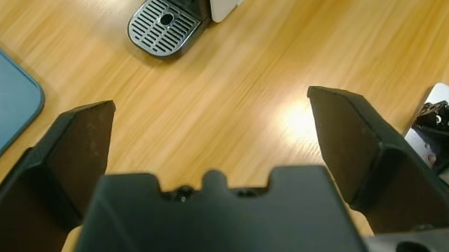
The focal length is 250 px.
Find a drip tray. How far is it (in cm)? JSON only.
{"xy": [160, 29], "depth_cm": 33.0}
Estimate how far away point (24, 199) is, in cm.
7.1
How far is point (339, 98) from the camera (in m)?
0.10
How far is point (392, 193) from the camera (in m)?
0.08
